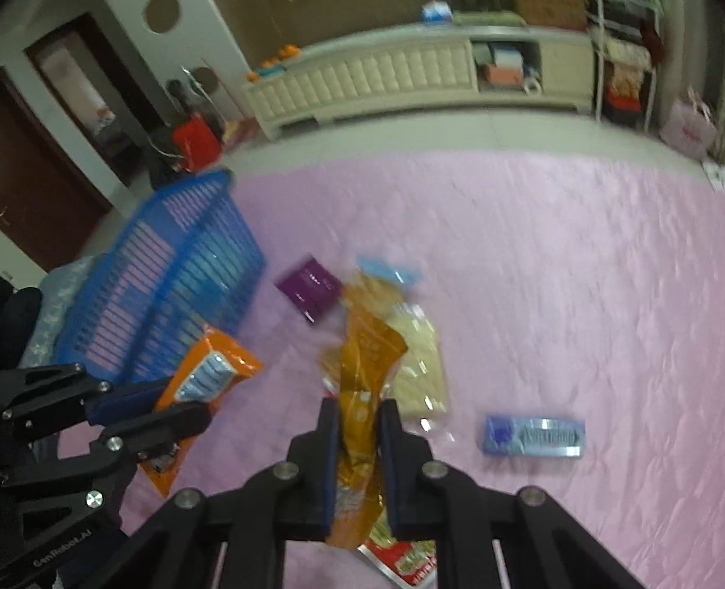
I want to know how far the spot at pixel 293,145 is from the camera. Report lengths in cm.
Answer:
The depth is 126.9cm.
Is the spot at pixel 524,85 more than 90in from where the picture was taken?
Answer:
no
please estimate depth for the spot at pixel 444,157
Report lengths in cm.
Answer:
Roughly 39.0cm from the viewpoint.
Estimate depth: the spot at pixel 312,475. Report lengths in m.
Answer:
0.072m or so.
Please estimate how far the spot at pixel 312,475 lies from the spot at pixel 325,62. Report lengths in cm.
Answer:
approx 158.3cm
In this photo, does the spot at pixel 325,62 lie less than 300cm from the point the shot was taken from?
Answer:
yes
